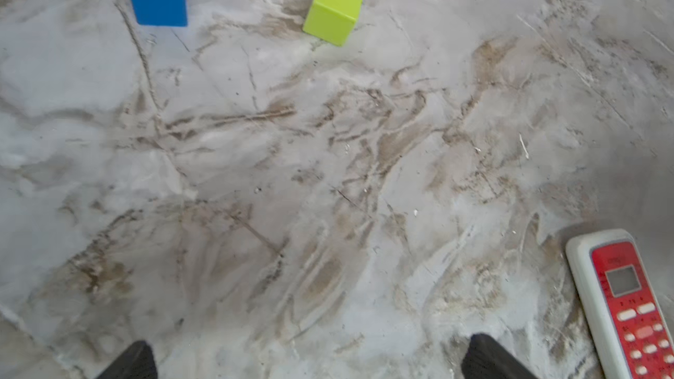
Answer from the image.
**Question:** Mirror this picture across its horizontal midline: is the remote now right or left of centre?
[A] left
[B] right
**Answer:** B

**Question:** If you tore the picture into two strips with a vertical tear separating the green cube @ (332, 18) from the remote, which strip would the remote be on, the right or left strip?
[A] right
[B] left
**Answer:** A

